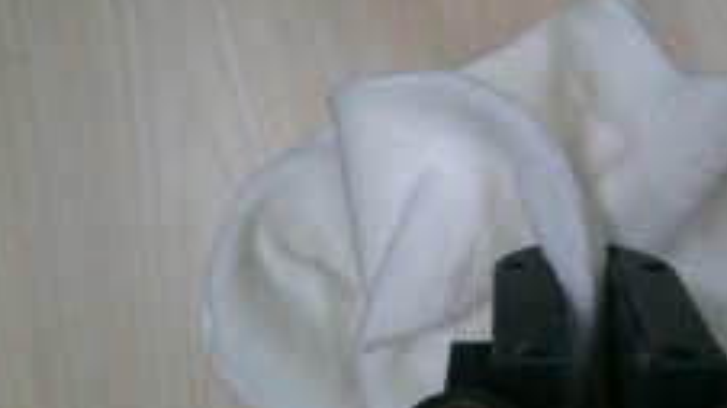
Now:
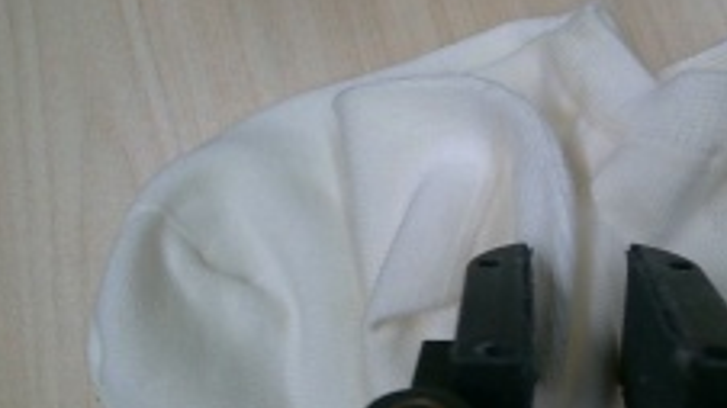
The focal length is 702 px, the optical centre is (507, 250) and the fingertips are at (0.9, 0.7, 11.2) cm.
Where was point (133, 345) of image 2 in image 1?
[236, 319]
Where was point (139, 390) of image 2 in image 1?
[242, 354]
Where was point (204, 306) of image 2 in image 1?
[289, 289]
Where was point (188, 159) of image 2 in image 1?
[277, 166]
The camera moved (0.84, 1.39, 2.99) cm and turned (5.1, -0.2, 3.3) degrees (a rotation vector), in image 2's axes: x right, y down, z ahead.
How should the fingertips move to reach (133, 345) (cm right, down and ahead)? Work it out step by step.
Same point in image 1: (236, 319)
Lens distortion: small
Corrected for the turn = (236, 319) rotated by (-5.1, 0.2, -3.3) degrees = (241, 398)
Disparity in x = 241 - 133 = 108 px
Pixels from centre = 241 - 507 = -266 px
Depth = (focal length * move right - pixels from centre * move ahead) / disparity = (702 * 0.84 - (-266) * 2.99) / 108 = (589.68 - (-795.34)) / 108 = 1385.02 / 108 = 12.8 cm
Right of the camera = (x - centre x) * depth / focal length = (133 - 507) * 12.8 / 702 = -6.8 cm
Down from the camera = (y - centre y) * depth / focal length = (345 - 250) * 12.8 / 702 = 1.7 cm
Offset = (right, down, depth) - fingertips = (-6.8, 1.7, 12.8) - (0.9, 0.7, 11.2) = (-7.7, 1.0, 1.6) cm
Would closing now pinch that exact spot? no
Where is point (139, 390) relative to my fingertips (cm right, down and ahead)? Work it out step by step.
Same point in image 1: (242, 354)
Lens distortion: small
Corrected for the turn = (242, 354) rotated by (-5.1, 0.2, -3.3) degrees = (248, 434)
Disparity in x = 248 - 139 = 109 px
Pixels from centre = 248 - 507 = -259 px
Depth = (focal length * move right - pixels from centre * move ahead) / disparity = (702 * 0.84 - (-259) * 2.99) / 109 = (589.68 - (-774.41)) / 109 = 1364.09 / 109 = 12.5 cm
Right of the camera = (x - centre x) * depth / focal length = (139 - 507) * 12.5 / 702 = -6.6 cm
Down from the camera = (y - centre y) * depth / focal length = (390 - 250) * 12.5 / 702 = 2.5 cm
Offset = (right, down, depth) - fingertips = (-6.6, 2.5, 12.5) - (0.9, 0.7, 11.2) = (-7.5, 1.8, 1.3) cm
Would closing now pinch that exact spot? no
